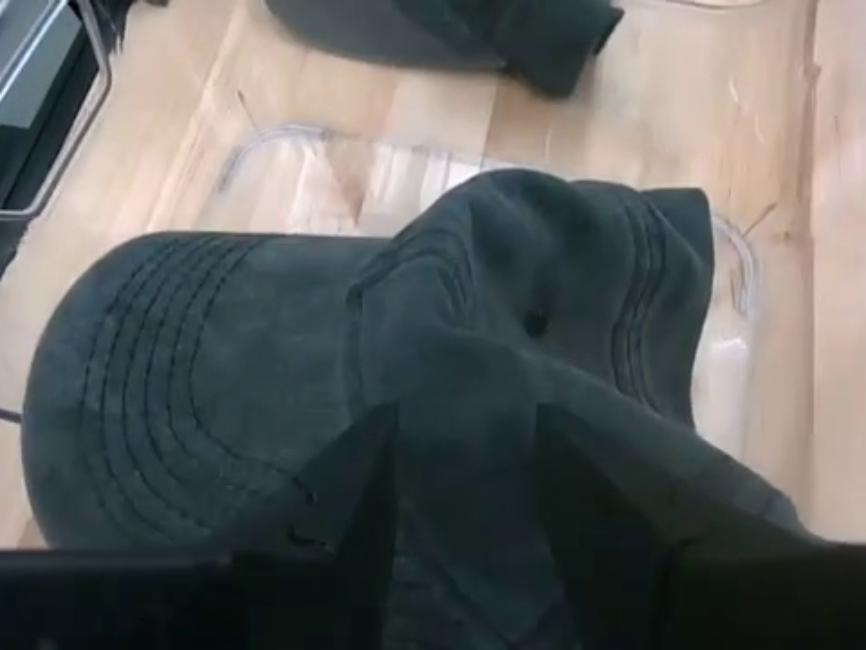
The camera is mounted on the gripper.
The sideways and vertical offset from the gripper's axis to the dark grey fabric hat at (534, 38) is 40 millimetres right and 84 millimetres up.
Only counting the approach direction, the dark grey fabric hat at (534, 38) is forward of the fingertip plane by 175 millimetres.
